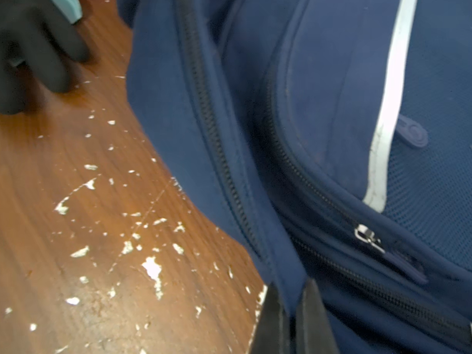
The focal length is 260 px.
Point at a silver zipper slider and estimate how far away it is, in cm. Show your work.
Pixel: (362, 232)
Edges: (355, 228), (381, 244)
Size in the image = √((381 - 355)² + (244 - 228)²) = 31 px
Physical size ≈ 1.6 cm
Distance = focal length × physical size / size in the image = 260 × 1.6 / 31 = 13.4 cm
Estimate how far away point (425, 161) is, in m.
0.137
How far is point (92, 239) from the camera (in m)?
0.210
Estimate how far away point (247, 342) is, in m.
0.191
